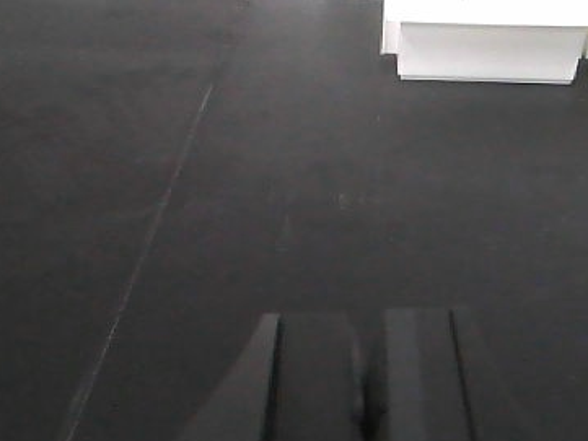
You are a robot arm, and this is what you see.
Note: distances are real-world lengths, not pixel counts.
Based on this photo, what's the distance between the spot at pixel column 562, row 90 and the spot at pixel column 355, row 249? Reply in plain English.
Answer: approx 25.1 centimetres
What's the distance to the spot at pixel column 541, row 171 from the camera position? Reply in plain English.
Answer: 47.4 centimetres.
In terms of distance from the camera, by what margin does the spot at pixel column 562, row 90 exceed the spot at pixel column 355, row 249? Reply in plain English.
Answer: About 15.6 centimetres further away.
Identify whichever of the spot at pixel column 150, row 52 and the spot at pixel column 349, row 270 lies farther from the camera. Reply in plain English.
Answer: The spot at pixel column 150, row 52 is further.
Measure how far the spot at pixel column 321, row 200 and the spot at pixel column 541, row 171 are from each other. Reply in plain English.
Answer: Approximately 13.6 centimetres.
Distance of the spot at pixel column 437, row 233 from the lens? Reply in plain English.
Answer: That's 42.4 centimetres.
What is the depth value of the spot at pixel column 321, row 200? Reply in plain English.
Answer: It's roughly 45.2 centimetres from the lens.
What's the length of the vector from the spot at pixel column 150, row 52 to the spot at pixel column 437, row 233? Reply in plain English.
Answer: Roughly 31.1 centimetres.
